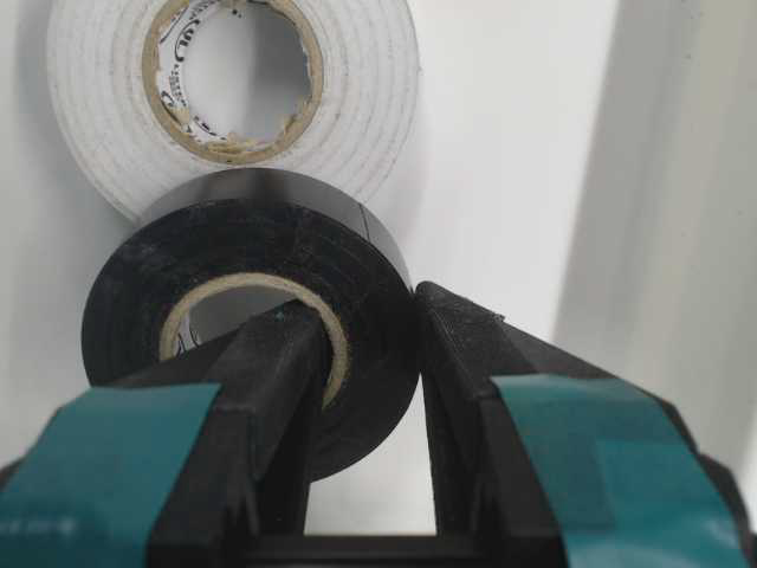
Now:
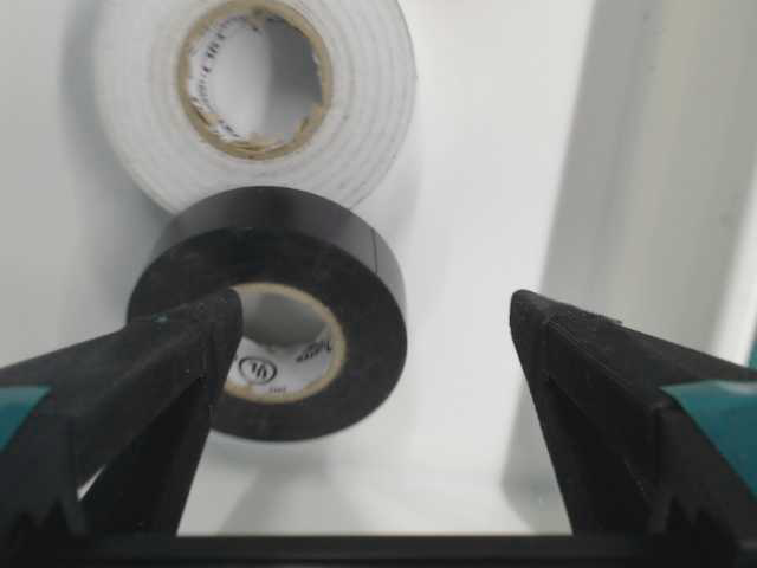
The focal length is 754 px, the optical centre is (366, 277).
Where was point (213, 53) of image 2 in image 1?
[187, 41]
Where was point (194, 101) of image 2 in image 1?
[163, 96]
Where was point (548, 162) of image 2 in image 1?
[569, 166]
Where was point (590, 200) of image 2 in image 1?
[617, 209]
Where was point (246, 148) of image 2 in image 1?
[223, 151]
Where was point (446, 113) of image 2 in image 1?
[453, 110]
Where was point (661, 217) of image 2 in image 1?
[700, 230]
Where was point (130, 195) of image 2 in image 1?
[95, 203]
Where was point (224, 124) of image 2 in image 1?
[198, 123]
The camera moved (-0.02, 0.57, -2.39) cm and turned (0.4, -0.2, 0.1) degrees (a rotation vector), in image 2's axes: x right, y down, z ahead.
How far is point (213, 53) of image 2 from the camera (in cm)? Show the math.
Match in image 1: (187, 41)
Lens distortion: small
Corrected for the turn = (187, 41) rotated by (-0.4, 0.2, -0.1) degrees = (190, 47)
Disparity in x = 190 − 213 = -23 px
Pixels from centre = 190 − 366 = -176 px
Depth = (focal length × move right − pixels from centre × move ahead) / disparity = (754 × (-0.02) − (-176) × (-2.39)) / (-23) = (-15.08 − 420.64) / (-23) = -435.72 / (-23) = 18.9 cm
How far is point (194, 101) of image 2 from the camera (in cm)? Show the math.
Match in image 1: (163, 96)
Lens distortion: small
Corrected for the turn = (163, 96) rotated by (-0.4, 0.2, -0.1) degrees = (166, 102)
Disparity in x = 166 − 194 = -28 px
Pixels from centre = 166 − 366 = -200 px
Depth = (focal length × move right − pixels from centre × move ahead) / disparity = (754 × (-0.02) − (-200) × (-2.39)) / (-28) = (-15.08 − 478) / (-28) = -493.08 / (-28) = 17.6 cm
